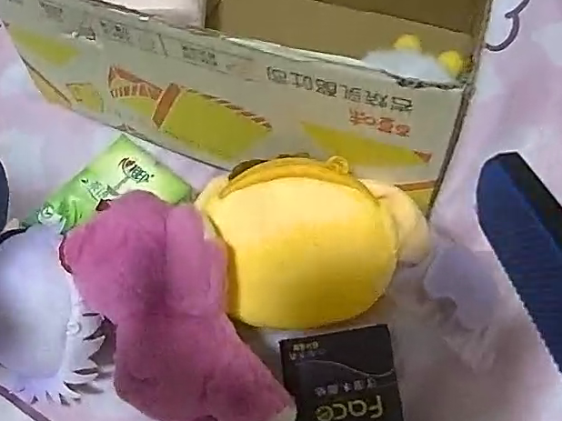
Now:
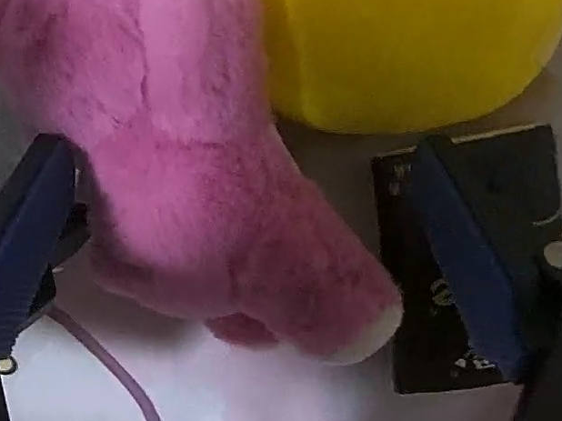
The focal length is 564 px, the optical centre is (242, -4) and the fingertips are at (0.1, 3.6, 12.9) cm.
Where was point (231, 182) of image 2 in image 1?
[206, 335]
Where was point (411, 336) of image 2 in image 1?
out of view
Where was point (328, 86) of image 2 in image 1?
[257, 300]
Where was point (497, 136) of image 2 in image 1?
[355, 329]
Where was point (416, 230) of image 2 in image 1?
[304, 378]
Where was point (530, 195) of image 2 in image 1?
[372, 358]
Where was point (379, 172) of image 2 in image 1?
[284, 347]
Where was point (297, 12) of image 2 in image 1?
[242, 259]
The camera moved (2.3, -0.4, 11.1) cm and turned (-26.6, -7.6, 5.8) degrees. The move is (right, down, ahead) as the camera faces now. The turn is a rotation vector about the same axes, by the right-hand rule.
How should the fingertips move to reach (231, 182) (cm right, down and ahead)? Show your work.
Same point in image 1: (206, 335)
Lens distortion: too large to triangulate
Depth: about 10.1 cm
Right of the camera: about -0.2 cm
Down from the camera: about 3.5 cm
From the fingertips = (right, down, depth) - fingertips = (-0.2, 3.5, 10.1) - (0.1, 3.6, 12.9) = (-0.3, -0.1, -2.8) cm
Is that point where the fingertips would close? maybe
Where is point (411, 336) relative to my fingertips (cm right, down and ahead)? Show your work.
Same point in image 1: out of view, so can't triangulate
Depth: about 11.2 cm
Right of the camera: about 4.0 cm
Down from the camera: about 8.1 cm
From the fingertips = (right, down, depth) - fingertips = (4.0, 8.1, 11.2) - (0.1, 3.6, 12.9) = (3.9, 4.5, -1.7) cm
Is that point where the fingertips would close? no
